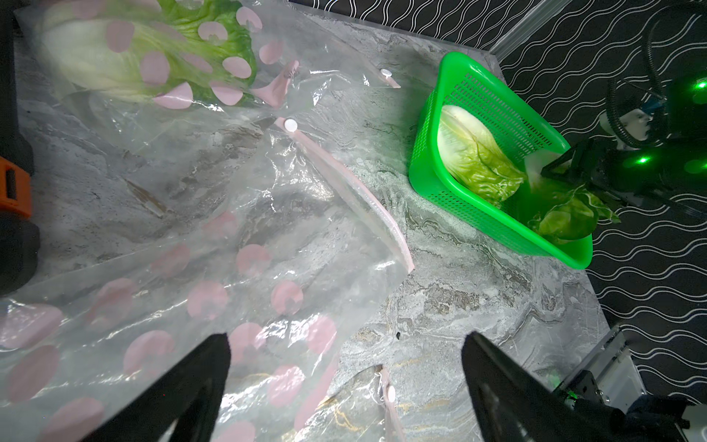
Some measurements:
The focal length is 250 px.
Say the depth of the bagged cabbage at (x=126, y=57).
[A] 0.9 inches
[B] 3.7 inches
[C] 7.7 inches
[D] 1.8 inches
[C]
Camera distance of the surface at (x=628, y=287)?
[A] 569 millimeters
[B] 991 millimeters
[A]
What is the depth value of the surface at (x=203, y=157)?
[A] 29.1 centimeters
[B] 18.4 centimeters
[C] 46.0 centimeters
[A]
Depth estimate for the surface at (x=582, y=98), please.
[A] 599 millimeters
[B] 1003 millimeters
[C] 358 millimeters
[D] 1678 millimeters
[A]
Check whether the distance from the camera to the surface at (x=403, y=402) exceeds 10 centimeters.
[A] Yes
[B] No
[A]
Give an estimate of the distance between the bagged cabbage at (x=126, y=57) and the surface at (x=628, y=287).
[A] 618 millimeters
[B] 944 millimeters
[B]
